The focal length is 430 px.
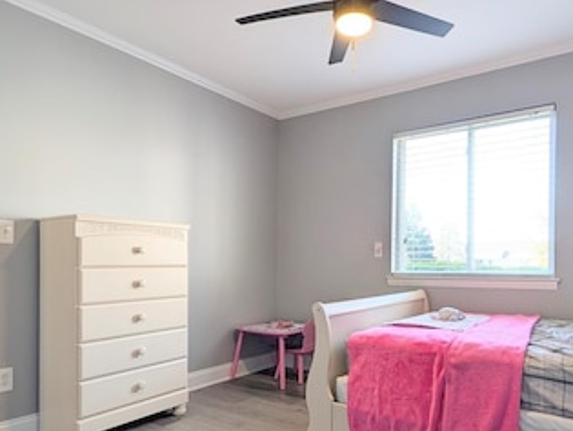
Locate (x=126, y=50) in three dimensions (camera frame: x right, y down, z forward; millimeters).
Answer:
(-1010, -1054, 3117)

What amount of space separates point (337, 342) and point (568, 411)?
3.42ft

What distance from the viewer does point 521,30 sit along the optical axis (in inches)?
103

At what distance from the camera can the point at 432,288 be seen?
3.15 metres

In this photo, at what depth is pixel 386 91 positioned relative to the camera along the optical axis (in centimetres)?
356

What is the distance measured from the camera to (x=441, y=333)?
1936 mm

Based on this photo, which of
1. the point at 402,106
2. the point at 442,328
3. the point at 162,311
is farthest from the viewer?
the point at 402,106

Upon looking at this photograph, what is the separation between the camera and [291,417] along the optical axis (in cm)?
258

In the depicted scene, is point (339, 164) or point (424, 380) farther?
point (339, 164)

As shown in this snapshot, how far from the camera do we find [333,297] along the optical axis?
369 cm

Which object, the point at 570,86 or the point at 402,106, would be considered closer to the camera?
the point at 570,86

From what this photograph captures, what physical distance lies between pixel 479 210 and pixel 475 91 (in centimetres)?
87

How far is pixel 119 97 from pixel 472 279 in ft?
8.87

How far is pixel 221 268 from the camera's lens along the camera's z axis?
3634 mm

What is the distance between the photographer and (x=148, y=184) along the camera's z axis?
10.4ft

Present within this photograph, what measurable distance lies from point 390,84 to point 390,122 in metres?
0.29

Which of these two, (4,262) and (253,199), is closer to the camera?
(4,262)

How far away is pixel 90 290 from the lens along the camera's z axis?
2.35 metres

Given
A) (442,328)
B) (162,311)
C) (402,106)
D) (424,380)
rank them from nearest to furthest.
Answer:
(424,380), (442,328), (162,311), (402,106)

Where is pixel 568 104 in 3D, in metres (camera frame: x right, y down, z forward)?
(1.85, -0.71, 2.70)

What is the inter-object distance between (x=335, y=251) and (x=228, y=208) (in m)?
0.99

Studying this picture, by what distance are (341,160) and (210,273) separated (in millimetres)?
1461

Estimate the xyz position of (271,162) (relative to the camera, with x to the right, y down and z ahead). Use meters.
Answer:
(-0.09, -0.46, 4.20)
